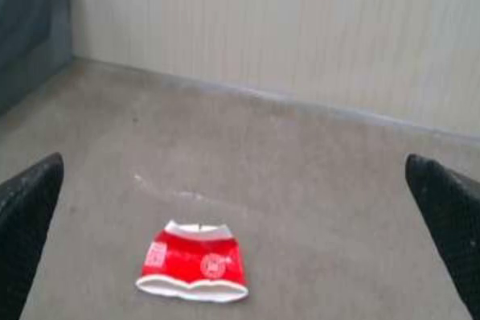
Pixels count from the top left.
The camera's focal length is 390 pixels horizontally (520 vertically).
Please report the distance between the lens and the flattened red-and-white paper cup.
0.623 metres
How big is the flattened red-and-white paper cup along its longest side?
0.156 metres
